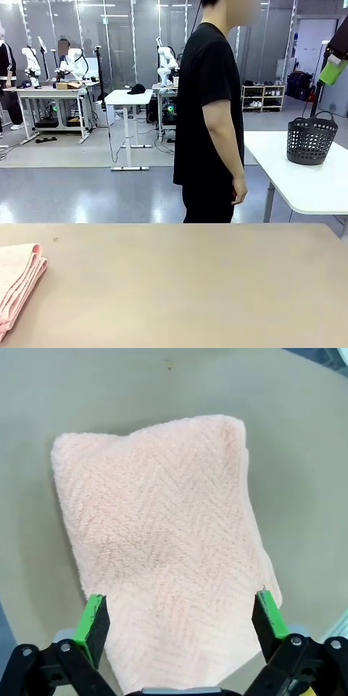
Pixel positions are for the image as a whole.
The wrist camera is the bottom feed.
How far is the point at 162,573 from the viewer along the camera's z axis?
0.738ft

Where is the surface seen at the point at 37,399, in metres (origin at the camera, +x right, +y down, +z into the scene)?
(-0.149, -0.132, 0.237)

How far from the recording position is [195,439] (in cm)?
24.2

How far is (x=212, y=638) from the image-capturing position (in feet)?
0.764

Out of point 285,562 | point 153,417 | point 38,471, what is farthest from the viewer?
point 285,562

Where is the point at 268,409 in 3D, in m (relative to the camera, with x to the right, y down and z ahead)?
(0.161, -0.194, 0.403)

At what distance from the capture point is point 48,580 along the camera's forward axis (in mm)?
228

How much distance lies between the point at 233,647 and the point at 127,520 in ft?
0.539

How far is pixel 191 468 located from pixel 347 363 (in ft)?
3.331

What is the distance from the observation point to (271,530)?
36.7cm

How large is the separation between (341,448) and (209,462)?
0.469 m

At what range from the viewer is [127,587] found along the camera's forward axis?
21.6 centimetres

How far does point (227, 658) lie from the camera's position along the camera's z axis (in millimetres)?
239

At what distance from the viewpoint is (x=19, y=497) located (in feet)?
0.733

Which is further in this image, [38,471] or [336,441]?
[336,441]

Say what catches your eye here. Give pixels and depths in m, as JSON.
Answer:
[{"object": "towel", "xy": [161, 530], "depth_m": 0.225}]

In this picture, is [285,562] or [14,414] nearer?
[14,414]

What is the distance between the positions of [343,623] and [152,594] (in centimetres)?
78.7
